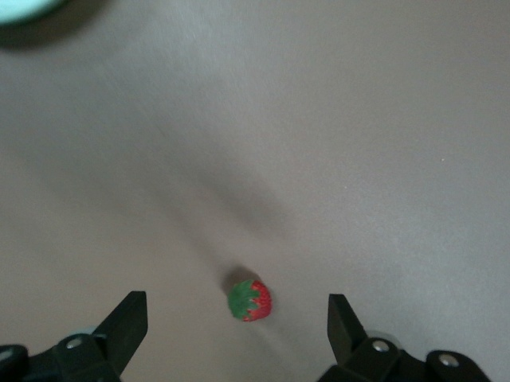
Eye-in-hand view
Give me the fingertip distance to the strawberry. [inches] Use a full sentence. Right now, the strawberry is 2.8 inches from the gripper tips.
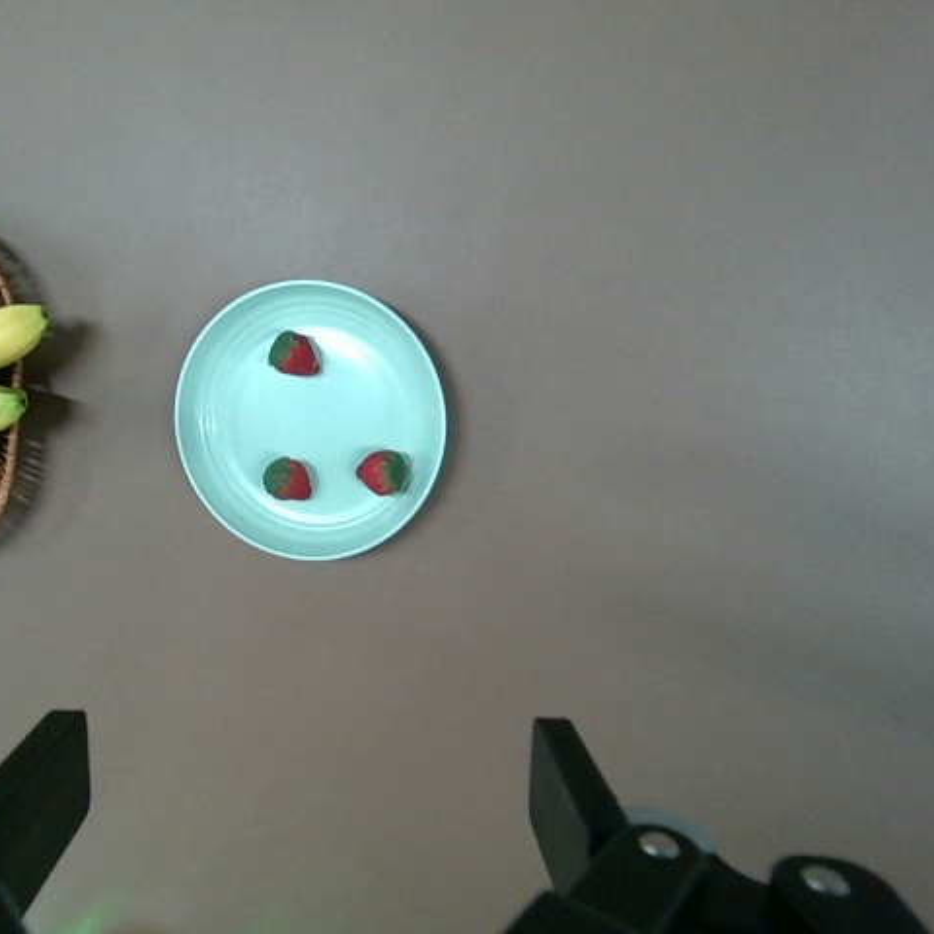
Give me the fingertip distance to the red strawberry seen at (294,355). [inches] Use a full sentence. Right now, the red strawberry seen at (294,355) is 15.1 inches from the gripper tips.
